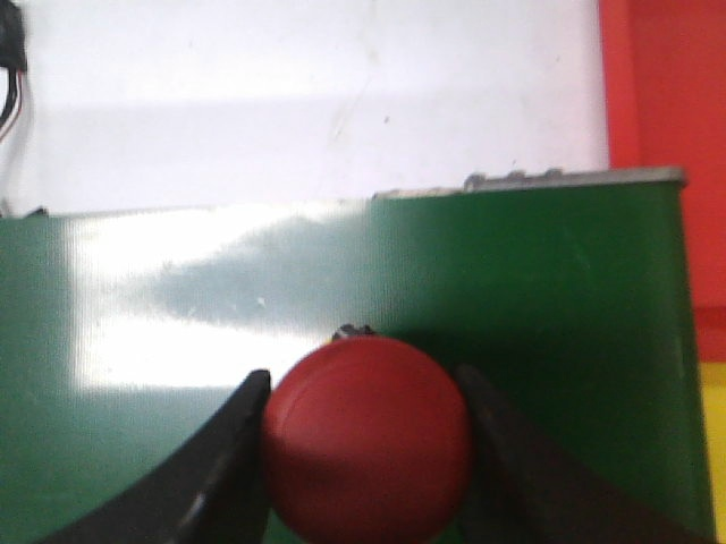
How far does the surface at <681, 260> lie from the point of view of this shot? (Unit: cm)

about 19.8 centimetres

Relative to the camera, is the surface at <59, 374> nearer than the surface at <724, 292>?

yep

Check: the surface at <513, 262> nearer than 40 centimetres to camera?

yep

What distance is the surface at <166, 287> from the camera at? (Unit: cm)

about 20.2 centimetres

